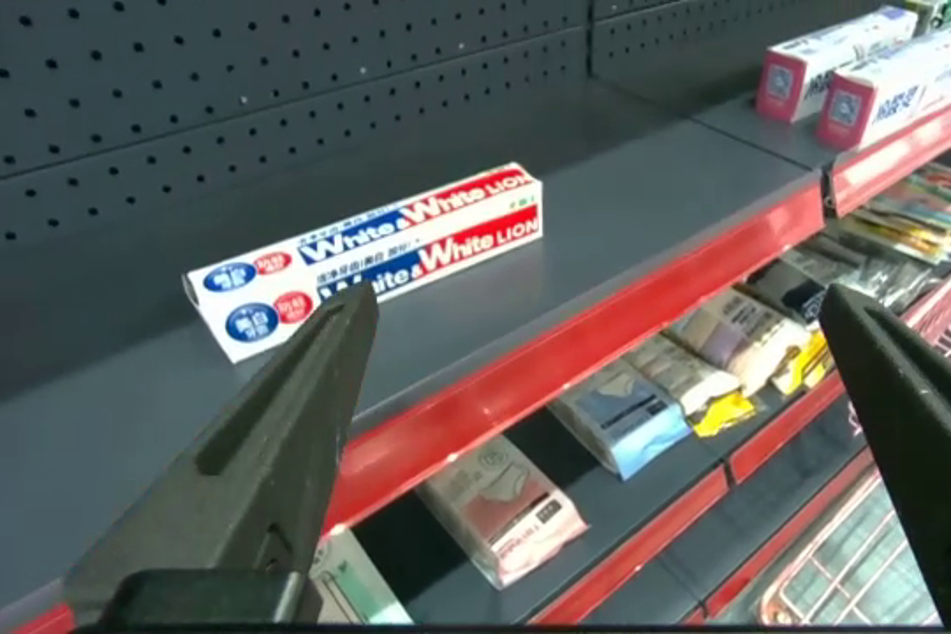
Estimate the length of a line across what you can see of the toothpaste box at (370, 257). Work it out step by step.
Physical size ~ 19.8 cm
Edges: (204, 320), (541, 194)
Apparent size = sqrt((541 - 204)**2 + (320 - 194)**2) = 360 px
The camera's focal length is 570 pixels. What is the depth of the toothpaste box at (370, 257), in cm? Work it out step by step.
Distance = focal length * physical size / apparent size = 570 * 19.8 / 360 = 31.4 cm
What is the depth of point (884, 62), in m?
0.452
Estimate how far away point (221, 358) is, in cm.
31.0
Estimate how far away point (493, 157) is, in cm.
47.4
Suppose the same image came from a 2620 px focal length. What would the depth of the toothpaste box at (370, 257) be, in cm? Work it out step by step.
Distance = focal length * physical size / apparent size = 2620 * 19.8 / 360 = 144.1 cm
